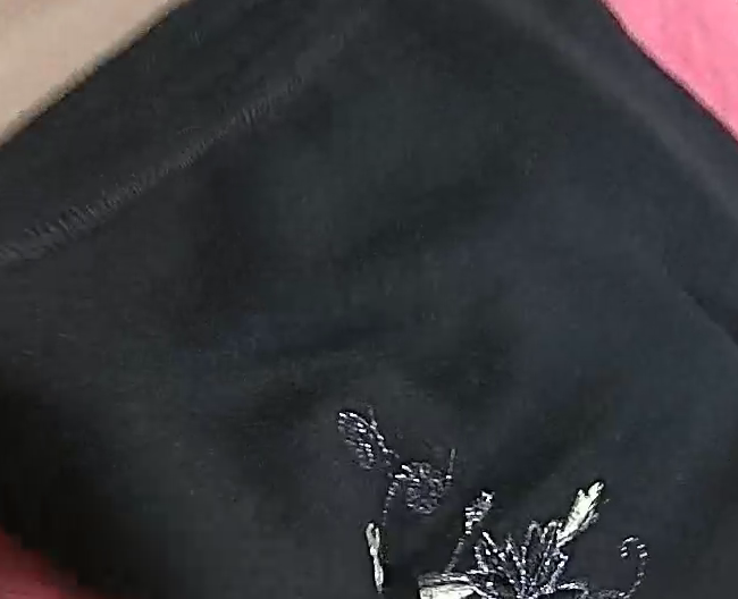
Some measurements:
In this picture, how far from the camera is the point at x=153, y=190?
0.150 m
Report the depth value at the point at x=470, y=286.
0.176 m
At which pixel can you see the black pants, and how far away, in metres?
x=369, y=287, 0.162 m
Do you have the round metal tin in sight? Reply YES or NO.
NO
